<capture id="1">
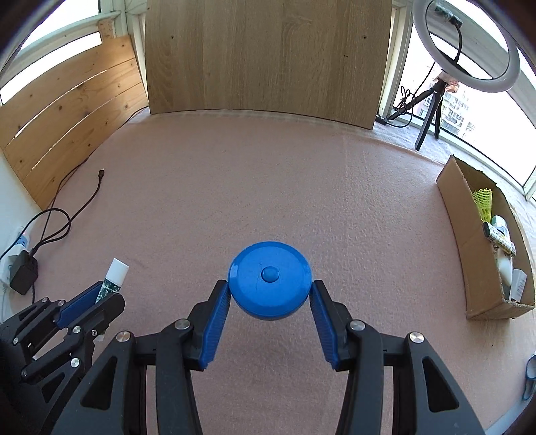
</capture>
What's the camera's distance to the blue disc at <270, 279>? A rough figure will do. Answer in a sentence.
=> The blue disc at <270, 279> lies at roughly 12 centimeters from the camera.
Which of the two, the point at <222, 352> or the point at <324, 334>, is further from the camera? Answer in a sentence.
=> As for the point at <222, 352> and the point at <324, 334>, the farther away is the point at <222, 352>.
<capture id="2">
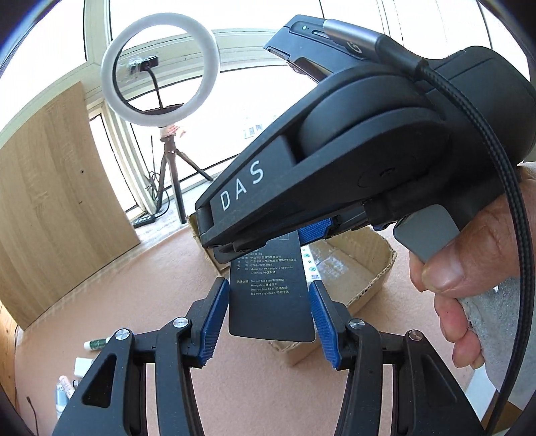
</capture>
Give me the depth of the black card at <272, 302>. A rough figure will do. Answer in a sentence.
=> The black card at <272, 302> lies at roughly 12 centimeters from the camera.
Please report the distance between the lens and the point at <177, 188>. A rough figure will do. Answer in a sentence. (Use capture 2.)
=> From the lens, the point at <177, 188> is about 39 centimeters away.
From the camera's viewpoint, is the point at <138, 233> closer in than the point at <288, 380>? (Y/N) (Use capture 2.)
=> N
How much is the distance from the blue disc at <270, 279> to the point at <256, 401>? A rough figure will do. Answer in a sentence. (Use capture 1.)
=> In the real scene, the blue disc at <270, 279> and the point at <256, 401> are separated by 11 centimeters, point to point.
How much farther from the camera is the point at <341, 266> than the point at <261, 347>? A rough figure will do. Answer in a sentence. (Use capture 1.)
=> Behind the point at <261, 347>, at a greater camera distance, sits the point at <341, 266>, by 4 centimeters.
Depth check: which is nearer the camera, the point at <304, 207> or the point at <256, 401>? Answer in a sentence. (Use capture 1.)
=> From the camera's viewpoint, the closer of the point at <304, 207> and the point at <256, 401> is the point at <256, 401>.
